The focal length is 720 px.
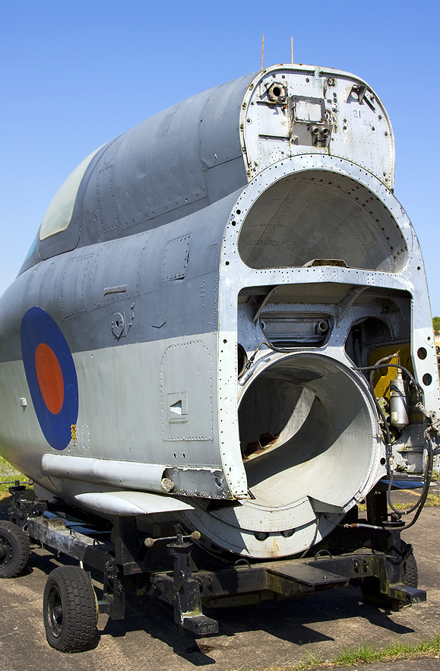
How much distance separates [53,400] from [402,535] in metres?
4.57

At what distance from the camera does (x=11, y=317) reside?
7362mm

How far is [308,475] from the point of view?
6.00 metres

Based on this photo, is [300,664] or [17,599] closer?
[300,664]

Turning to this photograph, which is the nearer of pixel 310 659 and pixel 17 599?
pixel 310 659

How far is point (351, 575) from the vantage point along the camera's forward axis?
5218 millimetres

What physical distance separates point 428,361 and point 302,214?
148 cm

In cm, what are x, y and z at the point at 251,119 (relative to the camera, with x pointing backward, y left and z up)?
(-502, -21, 148)

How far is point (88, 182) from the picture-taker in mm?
6641

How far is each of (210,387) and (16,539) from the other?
358cm

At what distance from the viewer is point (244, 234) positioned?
18.5ft

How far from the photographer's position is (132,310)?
18.2ft

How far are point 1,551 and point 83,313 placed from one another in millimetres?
2806

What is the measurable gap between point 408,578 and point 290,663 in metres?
1.51

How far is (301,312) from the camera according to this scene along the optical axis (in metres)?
5.50

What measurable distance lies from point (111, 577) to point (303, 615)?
1783 millimetres

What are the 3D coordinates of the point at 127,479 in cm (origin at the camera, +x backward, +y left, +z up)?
(-543, 70, -109)

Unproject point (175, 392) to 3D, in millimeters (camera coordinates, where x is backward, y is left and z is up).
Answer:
(-5021, 307, -398)

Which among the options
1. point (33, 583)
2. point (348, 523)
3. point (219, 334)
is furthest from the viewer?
point (33, 583)

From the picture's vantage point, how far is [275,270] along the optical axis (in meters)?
4.87

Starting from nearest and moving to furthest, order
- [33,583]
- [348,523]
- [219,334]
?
[219,334] < [348,523] < [33,583]

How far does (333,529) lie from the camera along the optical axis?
18.9ft

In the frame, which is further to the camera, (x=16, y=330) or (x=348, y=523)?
(x=16, y=330)
